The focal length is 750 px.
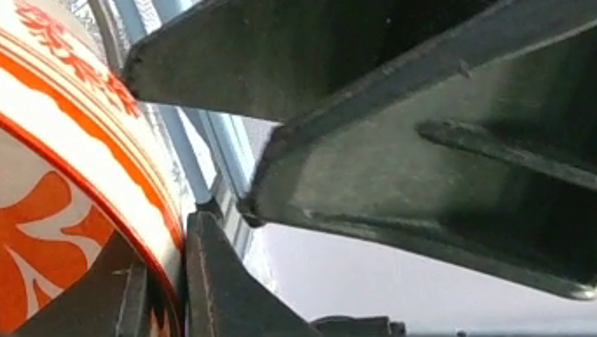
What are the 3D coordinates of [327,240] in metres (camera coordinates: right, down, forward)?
(0.028, 0.079, 0.856)

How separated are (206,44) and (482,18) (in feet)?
0.233

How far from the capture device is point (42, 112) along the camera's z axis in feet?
0.339

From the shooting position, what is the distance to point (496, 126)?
0.153m

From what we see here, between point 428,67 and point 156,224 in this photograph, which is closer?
point 156,224

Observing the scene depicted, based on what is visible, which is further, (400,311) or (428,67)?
(400,311)

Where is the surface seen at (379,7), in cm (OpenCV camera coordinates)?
(2.2, -4.5, 21.2)

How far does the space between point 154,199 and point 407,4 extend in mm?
123

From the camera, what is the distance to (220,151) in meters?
0.549

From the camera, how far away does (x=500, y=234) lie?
16.6 cm

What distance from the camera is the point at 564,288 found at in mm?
162

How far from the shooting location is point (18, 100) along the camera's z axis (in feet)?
0.332

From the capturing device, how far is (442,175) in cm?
15.2

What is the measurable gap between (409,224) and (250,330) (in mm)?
72

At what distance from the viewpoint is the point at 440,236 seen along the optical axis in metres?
0.156

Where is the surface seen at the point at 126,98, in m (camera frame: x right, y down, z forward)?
(-0.029, -0.012, 0.125)

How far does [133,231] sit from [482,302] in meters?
0.812

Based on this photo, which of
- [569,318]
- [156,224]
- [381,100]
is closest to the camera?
[156,224]

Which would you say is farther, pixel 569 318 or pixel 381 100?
pixel 569 318

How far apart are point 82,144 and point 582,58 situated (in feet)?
0.331

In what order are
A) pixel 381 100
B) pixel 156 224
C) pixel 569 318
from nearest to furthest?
pixel 156 224, pixel 381 100, pixel 569 318

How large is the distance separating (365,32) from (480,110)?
0.235 ft

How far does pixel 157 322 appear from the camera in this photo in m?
0.121
